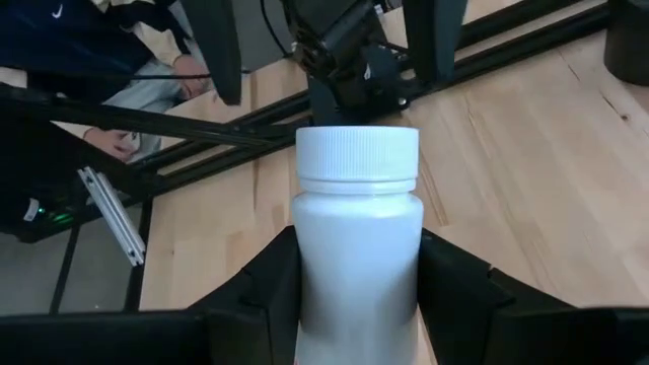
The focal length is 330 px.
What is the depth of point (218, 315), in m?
0.04
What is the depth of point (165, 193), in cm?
52.5
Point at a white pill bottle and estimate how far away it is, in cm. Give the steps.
Pixel: (354, 243)
Opposite edges: (298, 245), (419, 245)
Span in pixels = 419 - 298 = 121 px
True span ≈ 3.2 cm
Depth = focal length · true span / span in pixels = 330 · 3.2 / 121 = 8.7 cm
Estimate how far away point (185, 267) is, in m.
0.45
